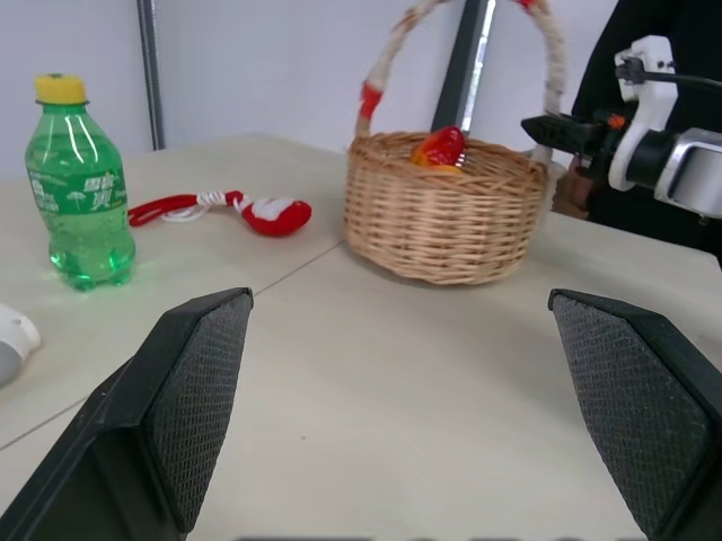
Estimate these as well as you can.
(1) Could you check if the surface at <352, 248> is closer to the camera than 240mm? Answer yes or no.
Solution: No
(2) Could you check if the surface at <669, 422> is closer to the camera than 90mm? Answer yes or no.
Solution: Yes
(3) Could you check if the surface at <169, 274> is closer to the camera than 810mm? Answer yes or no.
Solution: Yes
